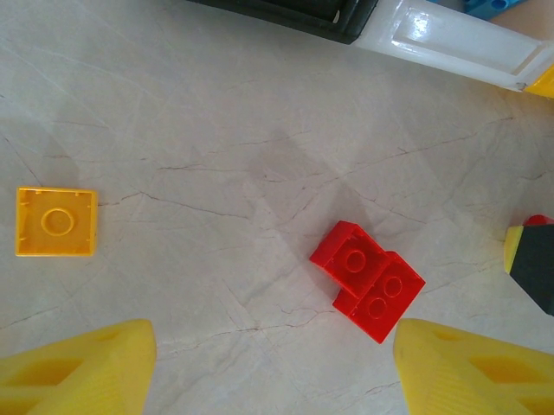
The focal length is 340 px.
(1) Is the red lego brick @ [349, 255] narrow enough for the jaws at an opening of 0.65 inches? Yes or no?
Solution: no
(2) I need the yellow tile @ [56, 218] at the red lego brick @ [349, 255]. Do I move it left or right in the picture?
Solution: right
